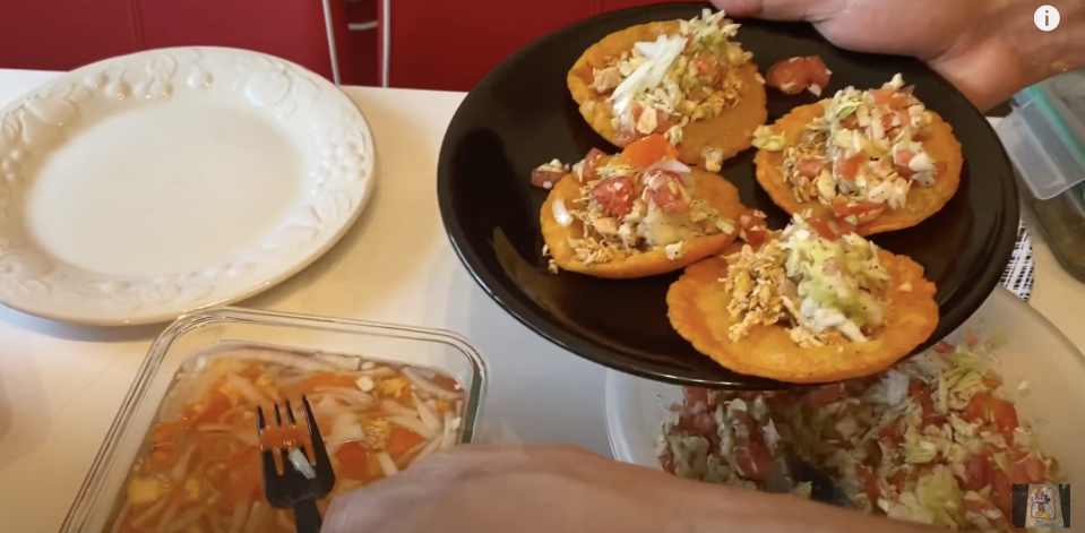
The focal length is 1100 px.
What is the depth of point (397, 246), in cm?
59.7
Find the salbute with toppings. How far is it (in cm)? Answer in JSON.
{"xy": [804, 306], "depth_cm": 48.0}
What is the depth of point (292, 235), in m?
0.575
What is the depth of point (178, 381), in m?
0.493
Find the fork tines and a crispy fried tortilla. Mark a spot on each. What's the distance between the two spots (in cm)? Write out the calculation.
Fork tines: at (291, 474), depth ≈ 44.4 cm
Crispy fried tortilla: at (775, 340), depth ≈ 47.6 cm
Offset across the image ≈ 20.9 cm
Depth offset = 47.6 − 44.4 = 3.2 cm
Total distance = √(offset across the image² + depth offset²) = √(20.9² + 3.2²) = 21.1 cm
